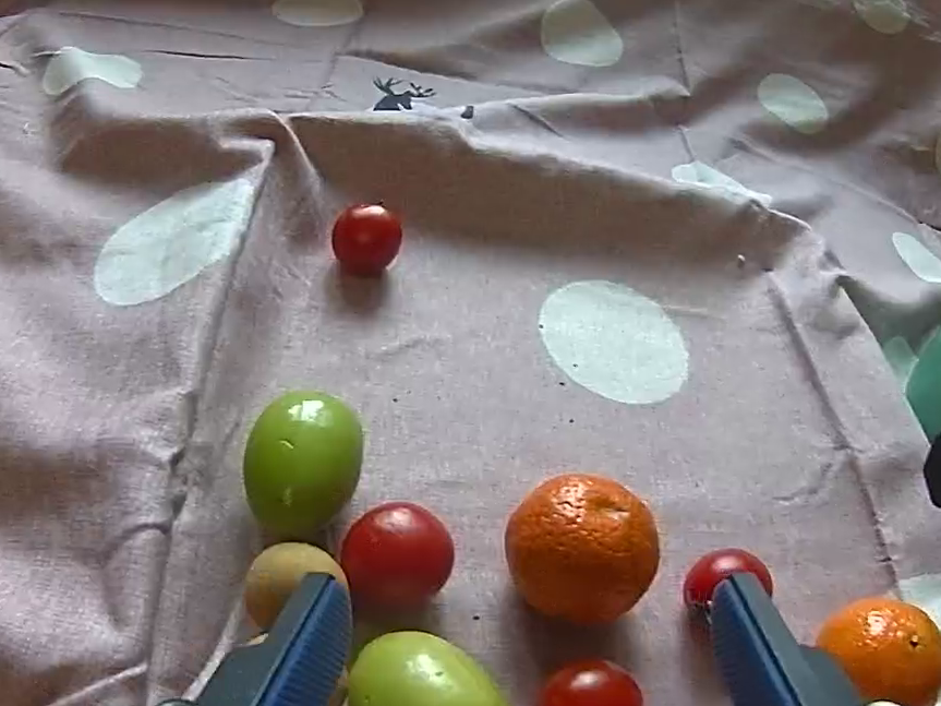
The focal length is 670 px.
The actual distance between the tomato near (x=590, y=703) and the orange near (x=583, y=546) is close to 3.9 cm.
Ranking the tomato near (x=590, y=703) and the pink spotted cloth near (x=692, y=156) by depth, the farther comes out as the pink spotted cloth.
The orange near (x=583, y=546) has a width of 4.1 cm.
